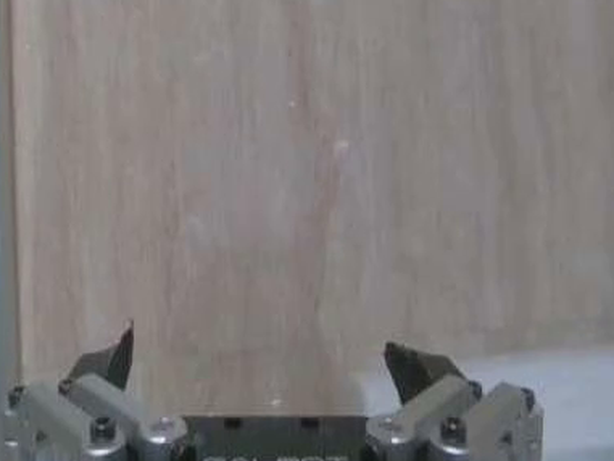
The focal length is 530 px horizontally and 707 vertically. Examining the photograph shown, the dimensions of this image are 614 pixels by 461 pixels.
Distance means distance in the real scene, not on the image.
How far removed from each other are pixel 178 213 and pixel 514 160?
16.36 inches

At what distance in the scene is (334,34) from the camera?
0.645 metres

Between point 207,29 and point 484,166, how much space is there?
36.3cm

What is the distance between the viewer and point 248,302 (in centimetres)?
61.5

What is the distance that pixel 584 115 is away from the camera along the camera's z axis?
0.693 meters

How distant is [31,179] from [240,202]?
0.249 m

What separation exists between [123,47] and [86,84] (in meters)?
0.056

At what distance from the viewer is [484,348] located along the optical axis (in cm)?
66.0

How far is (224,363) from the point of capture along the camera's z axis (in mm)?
607

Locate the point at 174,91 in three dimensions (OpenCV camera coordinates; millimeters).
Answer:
(-161, -126, 612)

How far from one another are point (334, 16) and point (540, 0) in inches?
10.45

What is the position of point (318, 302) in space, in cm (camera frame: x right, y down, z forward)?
(1.0, 6.3, 62.9)

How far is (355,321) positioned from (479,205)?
187 millimetres

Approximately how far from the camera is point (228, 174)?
2.023ft

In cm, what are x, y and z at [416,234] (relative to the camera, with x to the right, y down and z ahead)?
(12.8, 0.3, 65.2)

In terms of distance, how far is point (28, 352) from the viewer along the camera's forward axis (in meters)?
0.570

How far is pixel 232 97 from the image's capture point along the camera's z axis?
2.040ft

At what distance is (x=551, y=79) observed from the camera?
68.8 centimetres
